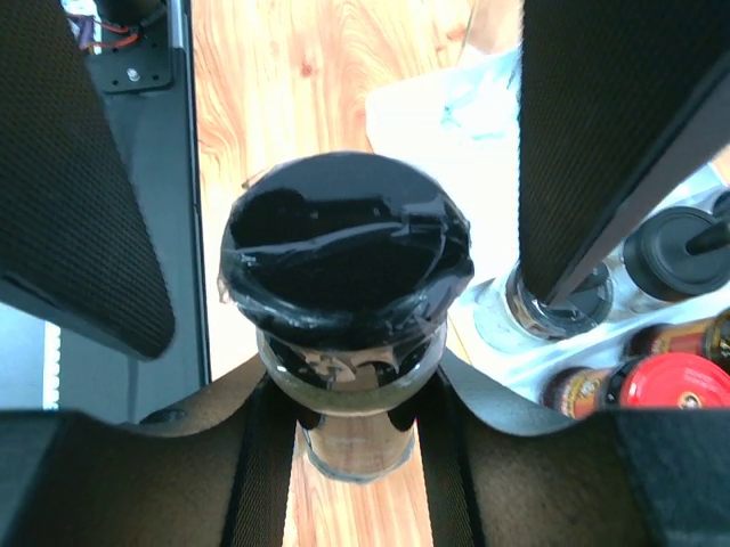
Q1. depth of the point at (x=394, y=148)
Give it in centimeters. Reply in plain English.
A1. That's 42.8 cm.

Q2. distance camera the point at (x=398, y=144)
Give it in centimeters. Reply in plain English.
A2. Close to 43.0 cm.

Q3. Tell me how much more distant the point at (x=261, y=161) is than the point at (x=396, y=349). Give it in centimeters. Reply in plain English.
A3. It's 35.7 cm farther away.

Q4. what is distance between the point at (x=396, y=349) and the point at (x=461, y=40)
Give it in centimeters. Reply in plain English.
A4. About 48.4 cm apart.

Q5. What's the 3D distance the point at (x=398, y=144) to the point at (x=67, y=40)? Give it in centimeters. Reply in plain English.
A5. They're about 37.9 cm apart.

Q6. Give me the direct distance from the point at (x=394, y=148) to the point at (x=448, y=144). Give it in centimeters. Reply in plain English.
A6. Around 5.4 cm, point to point.

